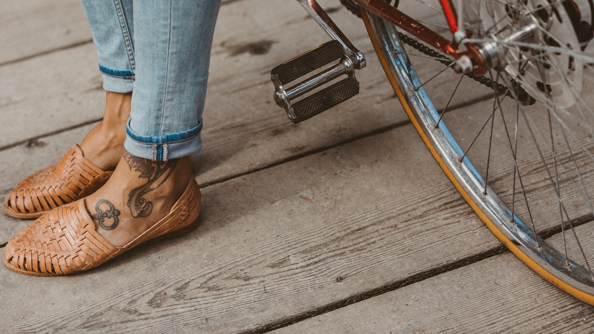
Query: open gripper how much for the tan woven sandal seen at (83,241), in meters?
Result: 0.080 m
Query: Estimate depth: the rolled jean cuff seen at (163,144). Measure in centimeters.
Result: 94.3 cm
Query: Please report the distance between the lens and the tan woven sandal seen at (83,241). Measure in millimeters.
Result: 981 mm
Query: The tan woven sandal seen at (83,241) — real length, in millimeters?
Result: 239 mm
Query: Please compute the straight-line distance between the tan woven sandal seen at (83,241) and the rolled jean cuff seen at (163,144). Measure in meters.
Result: 0.156 m
